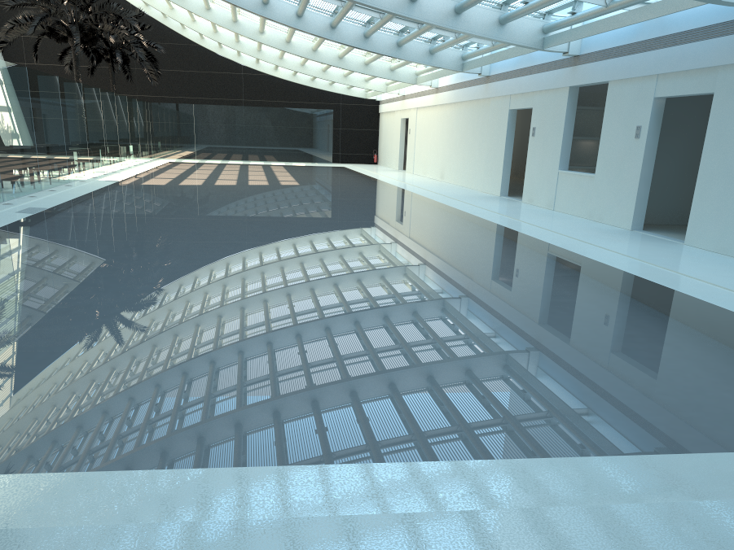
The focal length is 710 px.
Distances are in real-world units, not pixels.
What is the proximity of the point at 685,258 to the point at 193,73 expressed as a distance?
32817mm

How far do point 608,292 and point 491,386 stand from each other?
12.5 feet

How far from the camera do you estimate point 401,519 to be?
9.25 ft

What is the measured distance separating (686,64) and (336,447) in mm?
10997

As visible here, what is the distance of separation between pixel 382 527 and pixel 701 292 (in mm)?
6592

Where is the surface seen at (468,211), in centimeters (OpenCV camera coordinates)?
(228, -137, 1654)

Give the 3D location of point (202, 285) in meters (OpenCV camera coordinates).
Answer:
(-1.73, 0.12, 7.55)

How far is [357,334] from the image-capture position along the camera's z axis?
5.86 m

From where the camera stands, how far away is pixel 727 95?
37.0 ft

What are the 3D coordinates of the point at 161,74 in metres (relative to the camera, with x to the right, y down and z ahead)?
(-10.43, -9.97, 38.54)

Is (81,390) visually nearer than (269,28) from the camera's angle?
Yes

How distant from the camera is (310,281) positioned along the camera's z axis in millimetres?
7983

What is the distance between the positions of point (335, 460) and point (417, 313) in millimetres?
3319

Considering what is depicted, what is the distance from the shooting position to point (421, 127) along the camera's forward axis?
30878 mm

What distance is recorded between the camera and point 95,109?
79.8ft

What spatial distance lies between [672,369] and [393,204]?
12.8 meters

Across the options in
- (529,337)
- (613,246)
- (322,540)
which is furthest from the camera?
(613,246)

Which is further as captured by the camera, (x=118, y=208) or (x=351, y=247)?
(x=118, y=208)

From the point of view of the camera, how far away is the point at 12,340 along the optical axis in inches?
210

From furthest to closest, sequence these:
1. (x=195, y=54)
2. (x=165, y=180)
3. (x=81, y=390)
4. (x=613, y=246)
(x=195, y=54), (x=165, y=180), (x=613, y=246), (x=81, y=390)

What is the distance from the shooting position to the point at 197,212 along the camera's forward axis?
14438 mm

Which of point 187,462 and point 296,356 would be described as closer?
point 187,462

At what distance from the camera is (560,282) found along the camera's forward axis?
848cm
